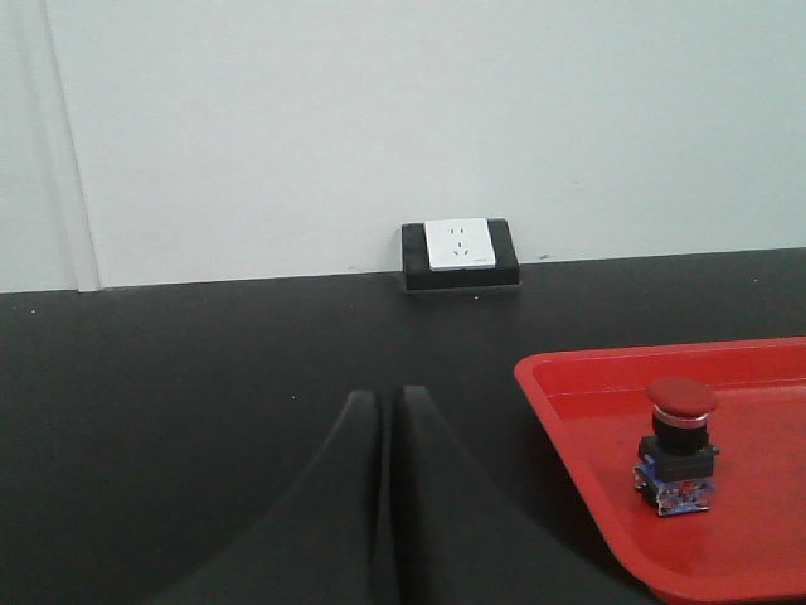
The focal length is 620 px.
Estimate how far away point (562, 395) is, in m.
0.515
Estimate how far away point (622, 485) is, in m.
0.404
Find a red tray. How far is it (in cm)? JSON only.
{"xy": [739, 551], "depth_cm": 34.7}
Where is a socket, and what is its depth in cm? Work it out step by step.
Pixel: (460, 245)
Endpoints: (427, 246), (491, 242)
Size in pixels = √((491 - 427)² + (246 - 242)²) = 64 px
Physical size ≈ 8.6 cm
Depth = focal length × physical size / size in pixels = 620 × 8.6 / 64 = 83.3 cm
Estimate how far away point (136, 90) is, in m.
0.798
